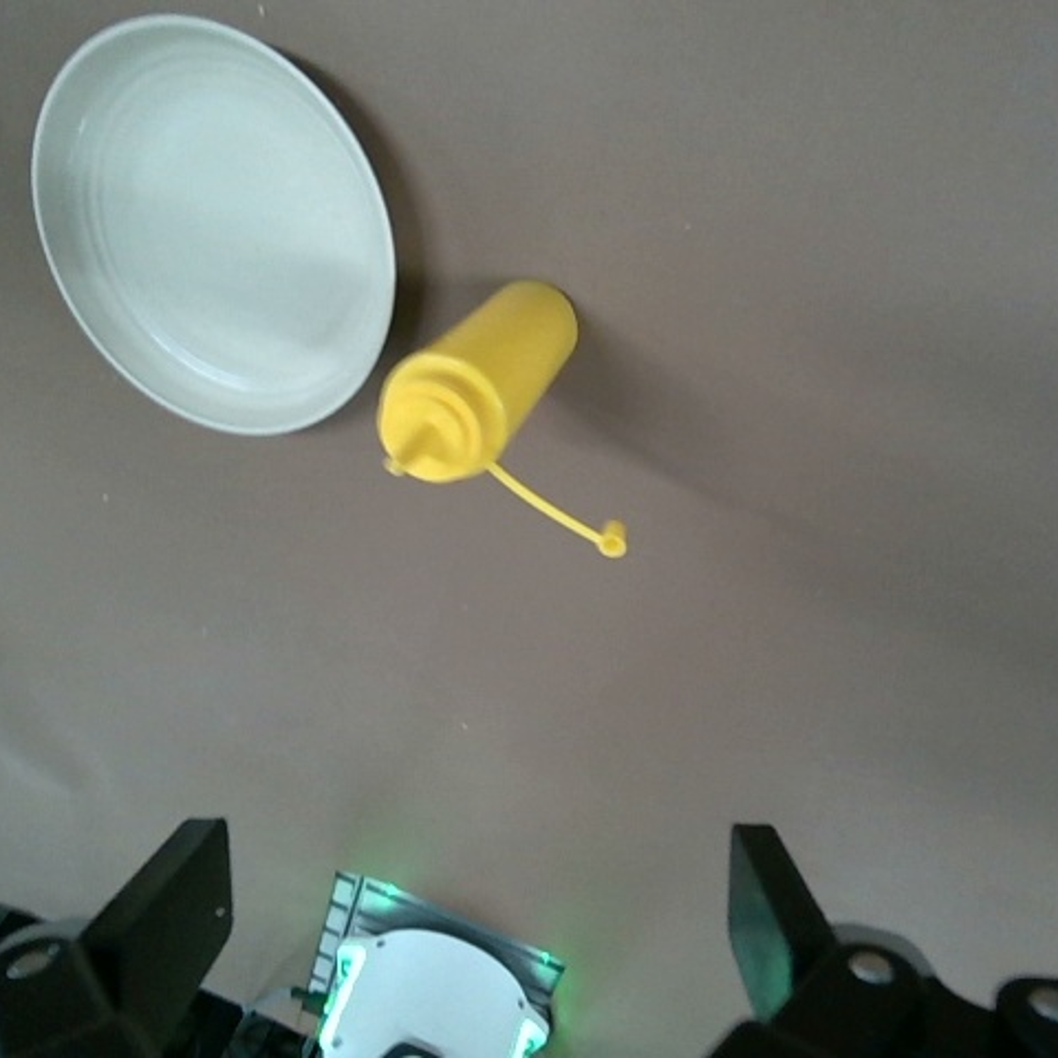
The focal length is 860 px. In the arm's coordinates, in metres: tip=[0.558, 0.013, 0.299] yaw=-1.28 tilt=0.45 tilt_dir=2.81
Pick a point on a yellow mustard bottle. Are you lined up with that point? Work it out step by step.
Yellow mustard bottle: pixel (461, 395)
Going straight down, the gripper lands at: (678, 382)
Gap right in the picture ≈ -0.060 m
Gap up in the picture ≈ 0.034 m
Picture right, in the arm's axes = (cos(yaw), sin(yaw)) = (cos(-1.28), sin(-1.28)) = (0.287, -0.958)
Picture up, in the arm's axes = (-sin(yaw), cos(yaw)) = (0.958, 0.287)
Move = gap right × picture right + gap up × picture up = -0.060 × (0.287, -0.958) + 0.034 × (0.958, 0.287) = (0.015, 0.067) m
New position = tip + move = (0.558, 0.013) + (0.015, 0.067) = (0.573, 0.080) m
Distance to move = √(0.015² + 0.067²) = 0.069 m
Lined up (within 0.02 m)? 0.069 ≥ 0.02, so no
